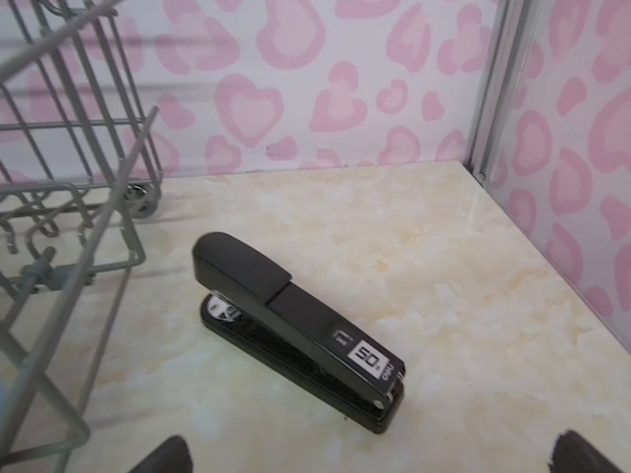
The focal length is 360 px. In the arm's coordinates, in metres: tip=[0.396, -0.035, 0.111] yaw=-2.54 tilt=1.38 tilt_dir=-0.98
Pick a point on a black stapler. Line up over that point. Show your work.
Black stapler: pixel (296, 327)
Going straight down, the gripper lands: below the image
Gap right in the image ≈ -0.036 m
Gap up in the image ≈ 0.091 m
Image right, in the arm's axes = (cos(yaw), sin(yaw)) = (cos(-2.54), sin(-2.54)) = (-0.824, -0.566)
Image up, in the arm's axes = (-sin(yaw), cos(yaw)) = (0.566, -0.824)
Move = gap right × image right + gap up × image up = -0.036 × (-0.824, -0.566) + 0.091 × (0.566, -0.824) = (0.081, -0.055) m
Goal = tip + move = (0.396, -0.035) + (0.081, -0.055) = (0.477, -0.090) m
Distance to move = √(0.081² + (-0.055)²) = 0.098 m
Already lined up (within 0.02 m)? 0.098 ≥ 0.02, so no
